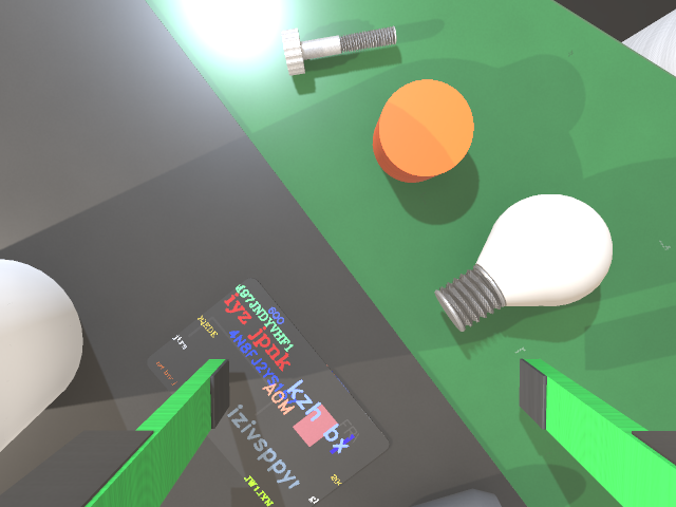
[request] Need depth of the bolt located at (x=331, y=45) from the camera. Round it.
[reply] Close to 14 cm.
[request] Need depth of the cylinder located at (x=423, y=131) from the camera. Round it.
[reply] Close to 13 cm.
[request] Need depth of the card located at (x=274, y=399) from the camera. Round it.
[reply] Close to 16 cm.
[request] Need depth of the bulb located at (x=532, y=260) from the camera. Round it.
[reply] Close to 13 cm.
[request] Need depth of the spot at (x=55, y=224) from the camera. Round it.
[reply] Close to 16 cm.
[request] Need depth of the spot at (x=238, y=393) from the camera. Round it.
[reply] Close to 16 cm.
